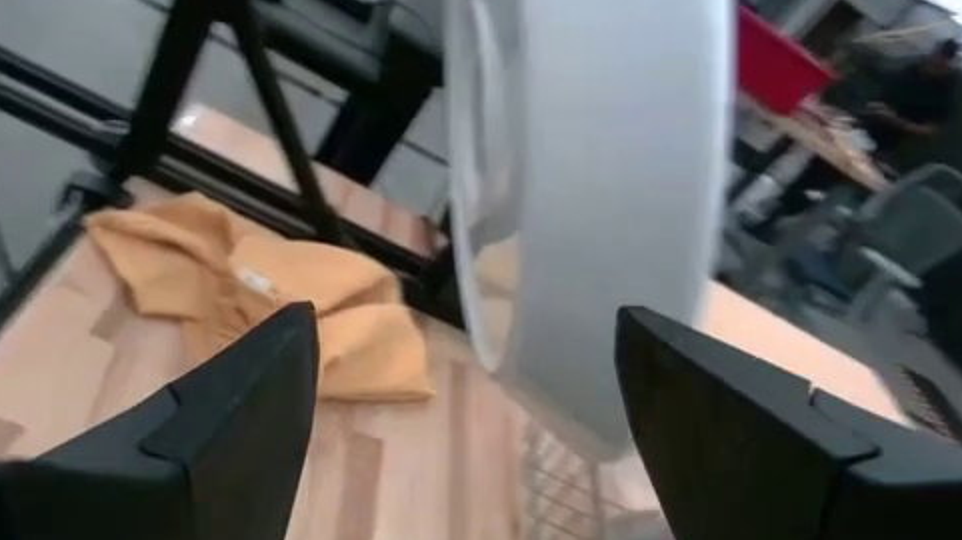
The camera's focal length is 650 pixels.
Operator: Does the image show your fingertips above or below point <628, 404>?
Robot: In the image, the fingertips are above point <628, 404>.
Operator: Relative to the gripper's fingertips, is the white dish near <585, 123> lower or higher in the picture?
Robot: The white dish near <585, 123> is higher in the picture.
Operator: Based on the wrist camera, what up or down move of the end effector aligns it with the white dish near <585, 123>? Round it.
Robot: Roughly 0.03 m up.
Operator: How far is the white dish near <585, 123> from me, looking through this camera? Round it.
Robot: Estimated at 0.13 m.
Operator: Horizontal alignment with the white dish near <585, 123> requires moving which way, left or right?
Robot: Confirmed: right.
